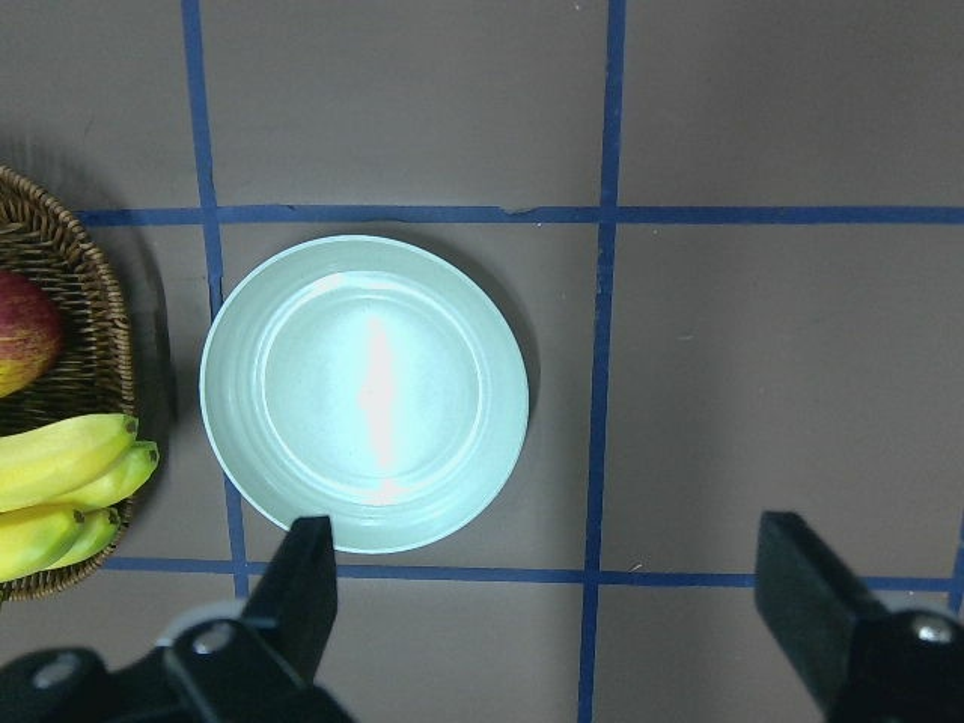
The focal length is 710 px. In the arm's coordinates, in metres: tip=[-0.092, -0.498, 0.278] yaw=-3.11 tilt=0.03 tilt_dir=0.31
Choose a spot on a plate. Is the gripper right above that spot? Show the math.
Plate: pixel (366, 390)
Where the gripper would land: (535, 324)
Offset right in the picture ≈ -0.106 m
Offset up in the picture ≈ -0.041 m
Picture right, in the arm's axes = (cos(yaw), sin(yaw)) = (cos(-3.11), sin(-3.11)) = (-1.000, -0.032)
Picture up, in the arm's axes = (-sin(yaw), cos(yaw)) = (0.032, -1.000)
Move = offset right · picture right + offset up · picture up = -0.106 · (-1.000, -0.032) + (-0.041) · (0.032, -1.000) = (0.105, 0.044) m
New position = tip + move = (-0.092, -0.498) + (0.105, 0.044) = (0.013, -0.454) m
Length of the move = √(0.105² + 0.044²) = 0.114 m
Lined up (within 0.02 m)? 0.114 ≥ 0.02, so no
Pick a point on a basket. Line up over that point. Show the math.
Basket: pixel (45, 244)
Where the gripper would land: (535, 324)
Offset right in the picture ≈ -0.296 m
Offset up in the picture ≈ 0.053 m
Picture right, in the arm's axes = (cos(yaw), sin(yaw)) = (cos(-3.11), sin(-3.11)) = (-1.000, -0.032)
Picture up, in the arm's axes = (-sin(yaw), cos(yaw)) = (0.032, -1.000)
Move = offset right · picture right + offset up · picture up = -0.296 · (-1.000, -0.032) + 0.053 · (0.032, -1.000) = (0.298, -0.044) m
New position = tip + move = (-0.092, -0.498) + (0.298, -0.044) = (0.206, -0.542) m
Length of the move = √(0.298² + (-0.044)²) = 0.301 m
Lined up before the move (within 0.02 m)? 0.301 ≥ 0.02, so no
